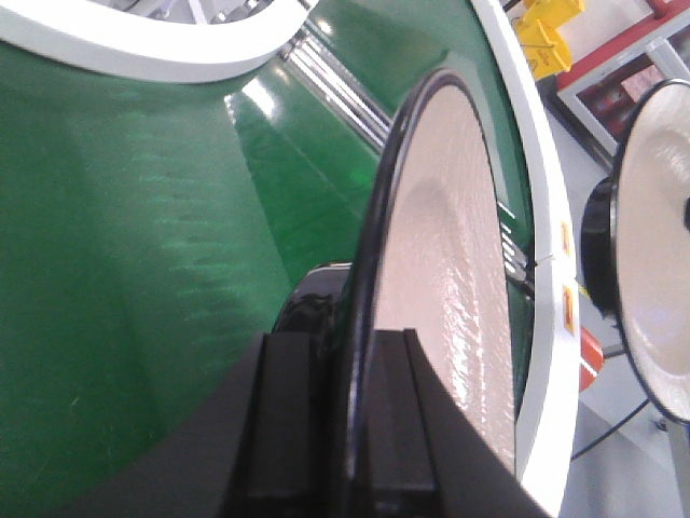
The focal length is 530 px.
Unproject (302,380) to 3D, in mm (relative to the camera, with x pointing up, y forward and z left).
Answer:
(-26, 94, 5)

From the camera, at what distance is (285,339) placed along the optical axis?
0.106m

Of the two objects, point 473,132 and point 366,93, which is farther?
point 366,93

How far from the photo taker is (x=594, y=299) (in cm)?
34.4

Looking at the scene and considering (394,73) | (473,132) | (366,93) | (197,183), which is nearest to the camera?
(473,132)

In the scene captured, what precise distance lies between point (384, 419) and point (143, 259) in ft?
1.152

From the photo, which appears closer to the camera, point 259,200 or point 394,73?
point 259,200

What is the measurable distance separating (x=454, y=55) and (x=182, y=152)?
670 millimetres

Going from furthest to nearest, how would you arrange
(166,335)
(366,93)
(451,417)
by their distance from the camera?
1. (366,93)
2. (166,335)
3. (451,417)

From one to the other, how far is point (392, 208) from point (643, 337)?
30.2cm

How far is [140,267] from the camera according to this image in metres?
0.396

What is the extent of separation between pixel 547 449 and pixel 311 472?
59.7cm

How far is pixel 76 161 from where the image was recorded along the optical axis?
0.397 meters

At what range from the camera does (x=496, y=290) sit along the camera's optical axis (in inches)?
9.83

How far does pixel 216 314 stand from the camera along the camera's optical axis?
1.382ft

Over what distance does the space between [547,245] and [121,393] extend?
69.1cm

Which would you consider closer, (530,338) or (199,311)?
(199,311)

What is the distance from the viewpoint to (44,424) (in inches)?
12.17

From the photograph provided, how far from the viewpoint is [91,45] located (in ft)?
1.337

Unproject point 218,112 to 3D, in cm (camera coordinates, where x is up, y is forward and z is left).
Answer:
(11.8, 51.4, 11.1)

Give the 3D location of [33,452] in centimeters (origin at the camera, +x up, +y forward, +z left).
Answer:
(-12.2, 29.8, 16.7)

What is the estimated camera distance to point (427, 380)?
9.5cm

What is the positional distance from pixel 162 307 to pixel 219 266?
0.065 meters
